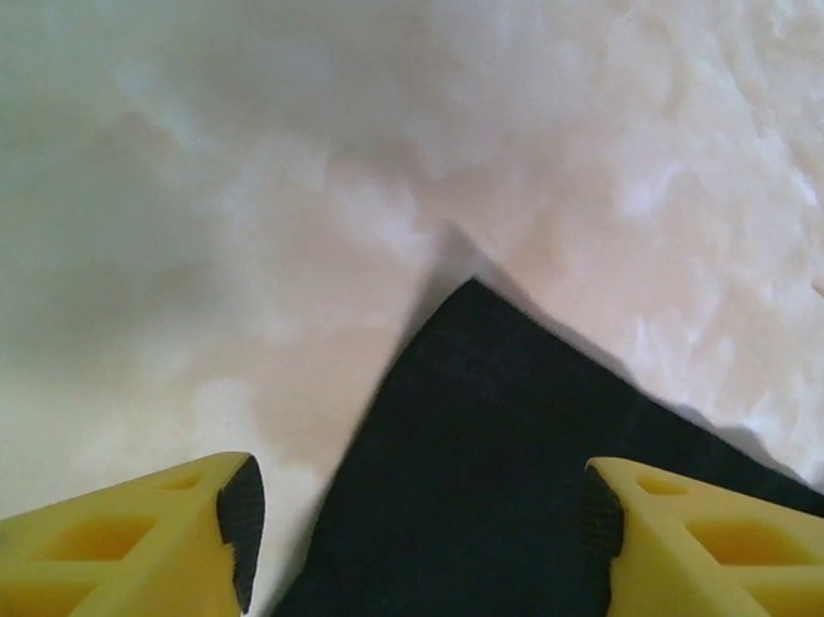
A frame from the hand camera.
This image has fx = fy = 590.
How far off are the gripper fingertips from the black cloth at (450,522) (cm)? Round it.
The black cloth at (450,522) is 6 centimetres away.
